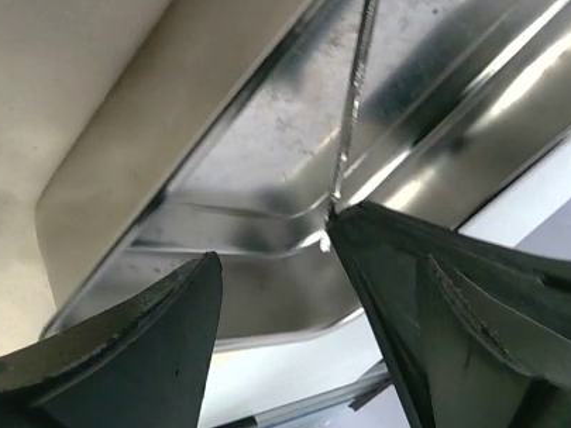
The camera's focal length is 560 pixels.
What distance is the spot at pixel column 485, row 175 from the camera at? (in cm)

Maybe 23.3 centimetres.

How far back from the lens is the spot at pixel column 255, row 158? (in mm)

It's about 205 millimetres away.

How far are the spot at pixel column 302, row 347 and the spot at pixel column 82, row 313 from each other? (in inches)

It's about 11.1 inches.

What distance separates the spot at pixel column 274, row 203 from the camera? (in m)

Approximately 0.237 metres.

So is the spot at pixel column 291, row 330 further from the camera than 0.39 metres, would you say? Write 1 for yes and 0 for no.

0

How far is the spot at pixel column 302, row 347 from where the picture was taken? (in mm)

The camera is 421 millimetres from the spot at pixel column 302, row 347.

